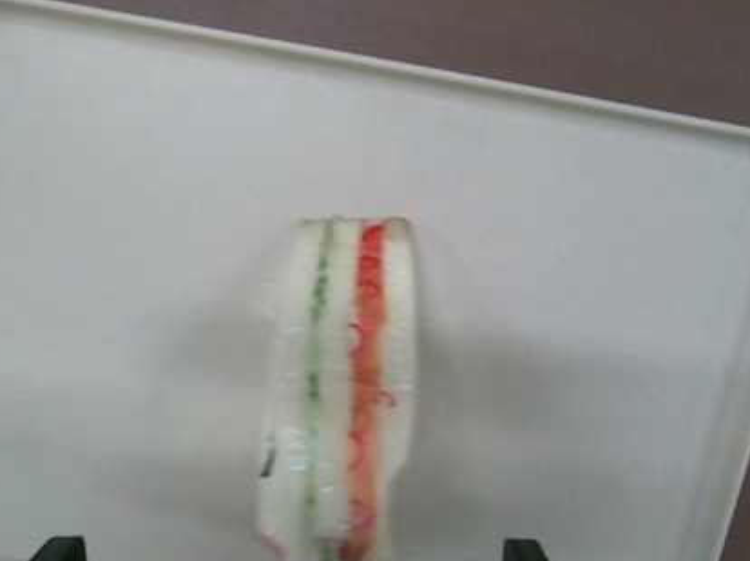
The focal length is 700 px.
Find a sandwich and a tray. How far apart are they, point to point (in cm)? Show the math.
Sandwich: pixel (339, 406), depth ≈ 25.3 cm
Tray: pixel (60, 207), depth ≈ 29.8 cm
Offset in the image plane ≈ 14.3 cm
Depth offset = 29.8 - 25.3 = 4.5 cm
Distance = √(offset in the image plane² + depth offset²) = √(14.3² + 4.5²) = 15.0 cm
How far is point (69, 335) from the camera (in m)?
0.31
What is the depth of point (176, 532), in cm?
32.8
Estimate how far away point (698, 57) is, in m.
0.29
